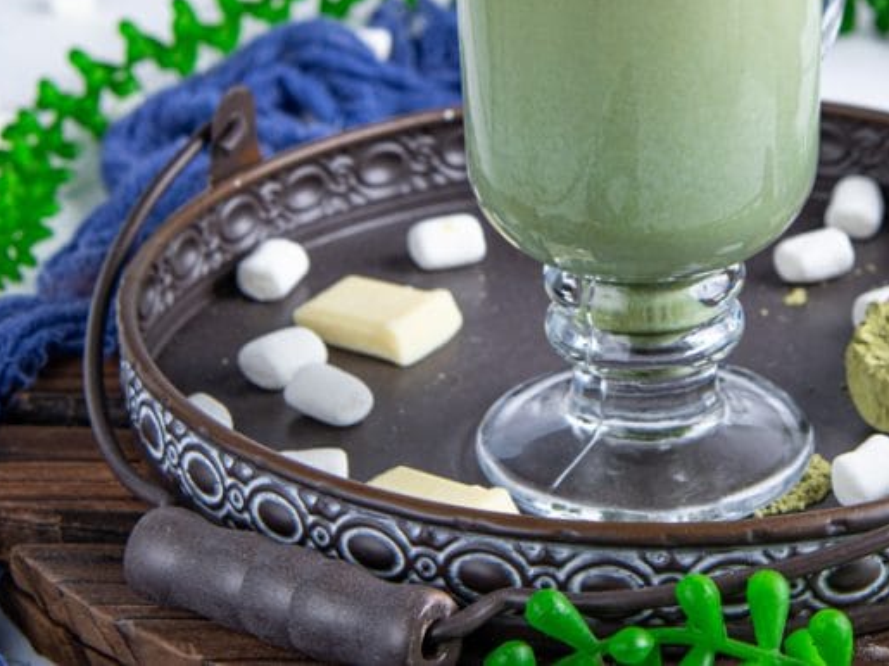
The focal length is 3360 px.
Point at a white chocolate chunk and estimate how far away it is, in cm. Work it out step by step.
Position in the image: (382, 318)
Opposite edges: (294, 311), (458, 325)
Apparent size = √((458 - 294)² + (325 - 311)²) = 165 px
Actual size ≈ 3.1 cm
Depth = focal length · actual size / apparent size = 3360 · 3.1 / 165 = 63.1 cm
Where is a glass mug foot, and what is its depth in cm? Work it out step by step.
Position in the image: (644, 411)
Opposite edges: (485, 418), (796, 406)
Apparent size = √((796 - 485)² + (418 - 406)²) = 311 px
Actual size ≈ 5.6 cm
Depth = focal length · actual size / apparent size = 3360 · 5.6 / 311 = 60.5 cm
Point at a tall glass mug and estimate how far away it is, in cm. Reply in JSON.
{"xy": [641, 75], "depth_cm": 57.1}
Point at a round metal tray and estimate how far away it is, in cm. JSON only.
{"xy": [506, 345], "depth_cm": 63.7}
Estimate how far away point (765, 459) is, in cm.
59.5
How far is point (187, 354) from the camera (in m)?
0.63
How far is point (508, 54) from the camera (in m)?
0.58
